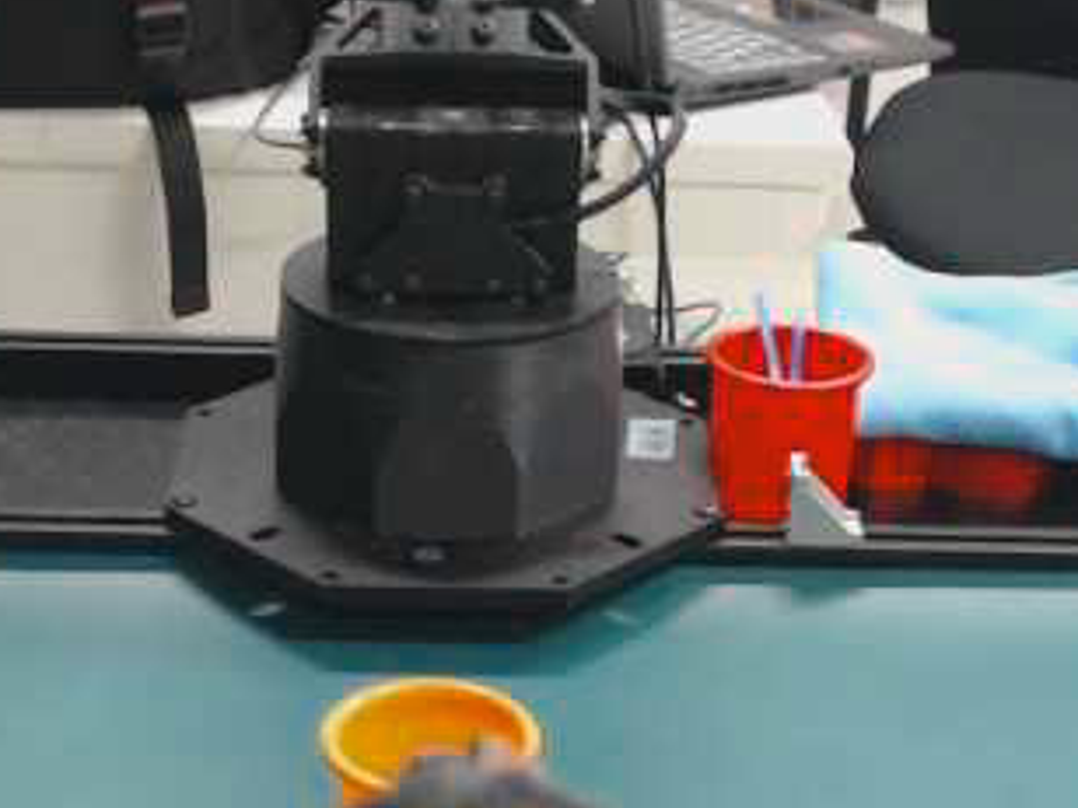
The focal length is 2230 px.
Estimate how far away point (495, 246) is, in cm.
72.6
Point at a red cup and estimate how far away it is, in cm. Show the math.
Position in the image: (785, 414)
Edge pixels: (708, 426), (855, 426)
Apparent span = 855 - 708 = 147 px
Actual span ~ 5.5 cm
Distance = focal length * actual span / apparent span = 2230 * 5.5 / 147 = 83.4 cm
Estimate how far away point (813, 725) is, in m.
0.74
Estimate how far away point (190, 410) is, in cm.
89.4
